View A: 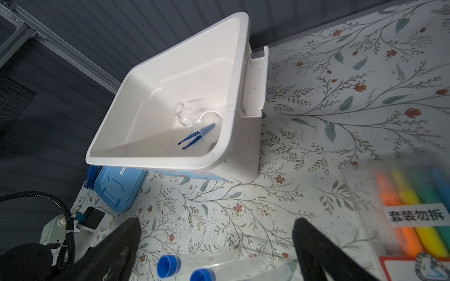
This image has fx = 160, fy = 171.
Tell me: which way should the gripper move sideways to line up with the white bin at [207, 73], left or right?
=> left
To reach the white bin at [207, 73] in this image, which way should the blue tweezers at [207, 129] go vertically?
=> up
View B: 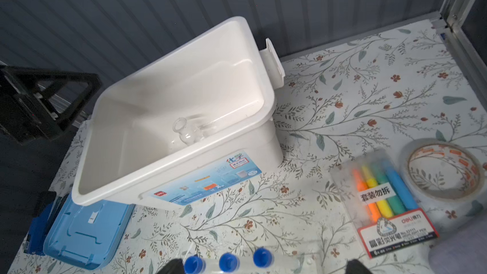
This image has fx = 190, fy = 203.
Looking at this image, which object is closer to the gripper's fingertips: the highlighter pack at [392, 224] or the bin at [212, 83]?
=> highlighter pack
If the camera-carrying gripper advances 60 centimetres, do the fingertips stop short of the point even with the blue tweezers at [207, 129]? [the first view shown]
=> No
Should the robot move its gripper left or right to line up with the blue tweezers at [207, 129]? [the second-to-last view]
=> left
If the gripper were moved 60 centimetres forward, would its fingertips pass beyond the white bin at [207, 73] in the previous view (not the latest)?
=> Yes
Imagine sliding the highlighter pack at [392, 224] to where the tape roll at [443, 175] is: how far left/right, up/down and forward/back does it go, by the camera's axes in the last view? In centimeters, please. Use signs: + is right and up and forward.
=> [9.1, 6.4, 1.9]
